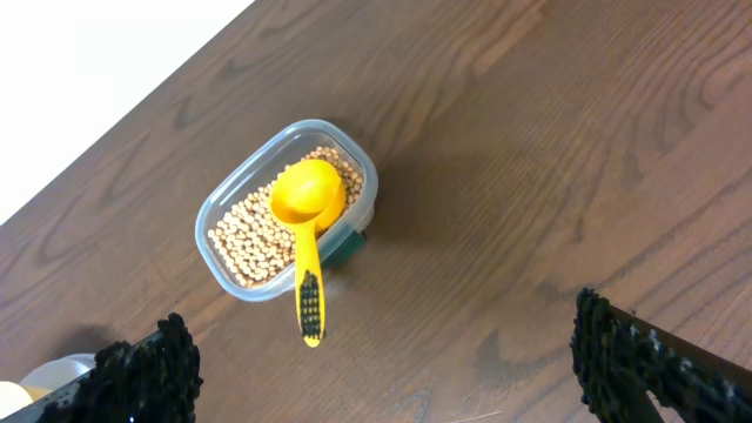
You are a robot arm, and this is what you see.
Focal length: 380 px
Input: Please estimate how far the bright yellow scoop lies ahead of the gripper tips along its pointing axis.
[a] 0.393 metres [b] 1.136 metres [c] 0.668 metres [d] 0.231 metres
Output: d
Input: Which way to the bright yellow scoop from the tool tip, left or right?
[a] right [b] left
Output: b
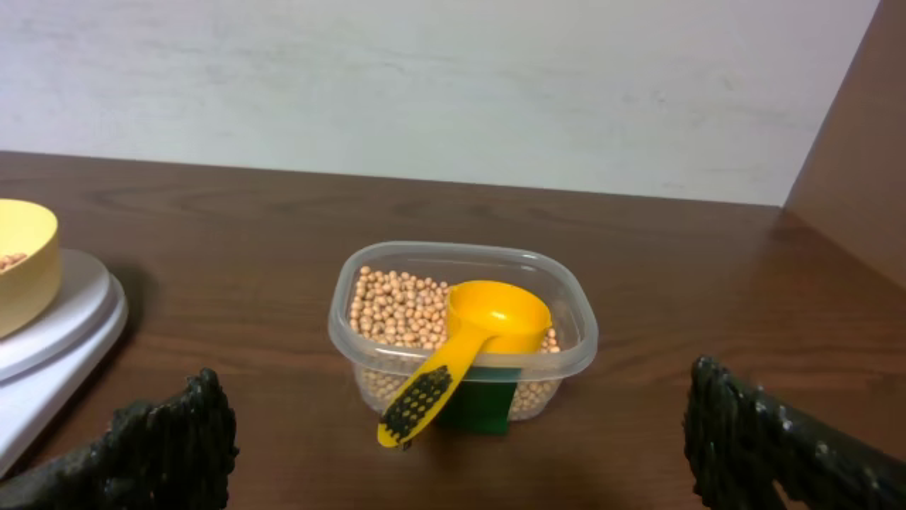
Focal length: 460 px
Input: Please estimate how far the pale yellow bowl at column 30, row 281 lies ahead of the gripper tips along its pointing axis.
[a] 0.040 metres [b] 0.307 metres [c] 0.079 metres [d] 0.155 metres
Output: d
Input: Which way to the scoop at column 499, row 316 from the tool tip, left or right?
[a] left [b] right
Output: b
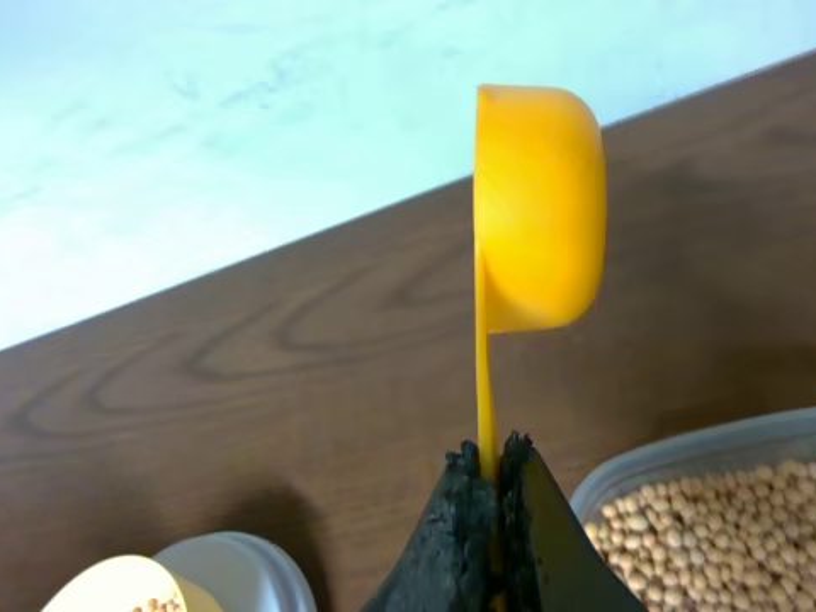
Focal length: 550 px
Input: Please estimate how far the bright yellow scoop at column 541, row 198 lies ahead of the gripper tips along its pointing axis.
[a] 0.019 metres [b] 0.028 metres [c] 0.042 metres
Output: c
Input: Which way to the bright yellow scoop at column 541, row 198 from the tool tip, left or right?
[a] left [b] right
Output: b
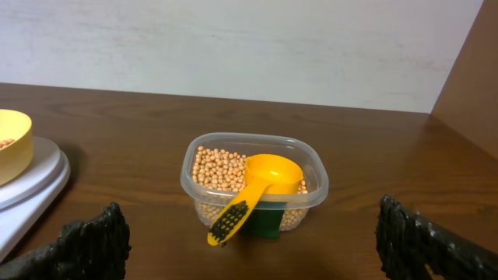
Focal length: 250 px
Input: Please estimate how far the white scale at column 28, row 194 lies ahead of the gripper tips along its pointing axis.
[a] 0.218 metres [b] 0.146 metres [c] 0.097 metres [d] 0.326 metres
Output: b
Input: Which way to the pale yellow bowl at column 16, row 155 from the tool tip, left or right?
[a] right [b] left
Output: b
